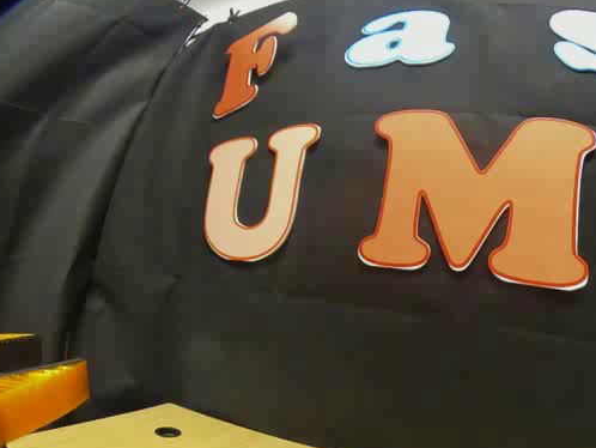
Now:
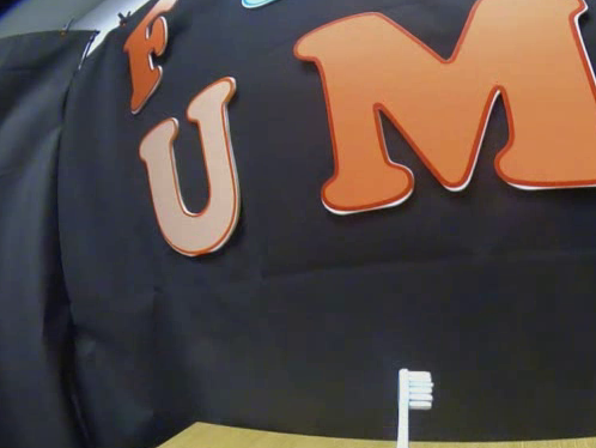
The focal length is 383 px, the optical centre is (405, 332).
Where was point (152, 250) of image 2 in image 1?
[187, 242]
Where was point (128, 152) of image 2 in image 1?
[197, 148]
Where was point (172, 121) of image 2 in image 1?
[252, 141]
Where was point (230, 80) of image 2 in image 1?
[316, 128]
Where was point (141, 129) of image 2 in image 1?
[220, 136]
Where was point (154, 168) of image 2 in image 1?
[220, 174]
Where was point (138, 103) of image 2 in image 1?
[223, 110]
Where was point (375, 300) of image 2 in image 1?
[368, 335]
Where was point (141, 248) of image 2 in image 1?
[177, 236]
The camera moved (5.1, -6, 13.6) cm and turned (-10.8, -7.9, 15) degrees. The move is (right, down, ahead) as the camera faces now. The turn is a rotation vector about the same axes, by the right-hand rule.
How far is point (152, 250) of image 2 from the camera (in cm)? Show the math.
In image 1: (187, 242)
Lens distortion: too large to triangulate
Depth by eye ≈ 57.7 cm
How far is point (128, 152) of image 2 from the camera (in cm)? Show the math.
In image 1: (197, 148)
Lens distortion: too large to triangulate
Depth by eye ≈ 51.5 cm
